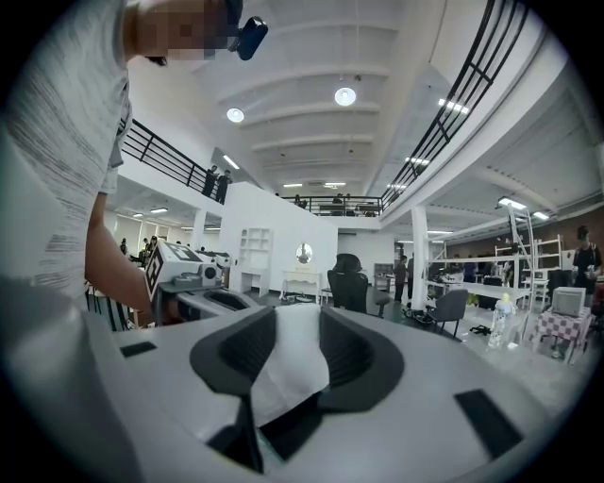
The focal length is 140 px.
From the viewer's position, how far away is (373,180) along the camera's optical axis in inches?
238.10

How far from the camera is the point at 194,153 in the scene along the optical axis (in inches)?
148.38

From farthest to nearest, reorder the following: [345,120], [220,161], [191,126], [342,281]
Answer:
[220,161] > [345,120] > [191,126] > [342,281]

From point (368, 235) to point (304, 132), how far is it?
212.68 inches

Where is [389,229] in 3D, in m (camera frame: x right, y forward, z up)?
(3.741, 5.372, 0.332)

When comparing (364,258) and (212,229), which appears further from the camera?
(212,229)

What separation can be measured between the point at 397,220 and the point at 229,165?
7.397 metres

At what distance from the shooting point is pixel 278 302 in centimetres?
341.1

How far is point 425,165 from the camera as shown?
2547 millimetres

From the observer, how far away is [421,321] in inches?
70.07

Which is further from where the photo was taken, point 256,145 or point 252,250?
point 256,145

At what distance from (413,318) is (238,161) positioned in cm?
787.4

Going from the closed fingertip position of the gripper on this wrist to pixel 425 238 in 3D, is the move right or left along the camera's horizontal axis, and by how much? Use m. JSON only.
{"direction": "right", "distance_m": 2.715}

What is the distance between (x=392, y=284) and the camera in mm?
5118

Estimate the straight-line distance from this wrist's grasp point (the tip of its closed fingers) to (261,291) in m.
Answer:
4.190

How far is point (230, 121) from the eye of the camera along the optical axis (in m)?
4.658

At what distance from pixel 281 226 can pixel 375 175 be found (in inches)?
189.85

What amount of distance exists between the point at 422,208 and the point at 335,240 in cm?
249.6

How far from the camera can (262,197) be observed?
4723mm

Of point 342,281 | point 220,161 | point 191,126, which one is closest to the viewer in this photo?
point 342,281

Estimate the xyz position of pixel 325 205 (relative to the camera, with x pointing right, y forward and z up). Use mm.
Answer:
(1094, 6082, 1429)

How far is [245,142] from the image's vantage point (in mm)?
5868

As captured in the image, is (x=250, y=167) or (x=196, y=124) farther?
(x=250, y=167)

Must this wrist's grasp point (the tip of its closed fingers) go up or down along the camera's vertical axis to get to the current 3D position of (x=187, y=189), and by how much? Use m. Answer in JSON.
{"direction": "up", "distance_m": 1.450}

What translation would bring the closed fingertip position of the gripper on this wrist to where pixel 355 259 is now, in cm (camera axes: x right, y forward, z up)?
(56.7, 126.9, -17.4)

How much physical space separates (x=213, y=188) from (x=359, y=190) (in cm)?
840.3

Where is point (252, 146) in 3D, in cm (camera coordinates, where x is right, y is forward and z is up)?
(-238.8, 617.8, 455.3)
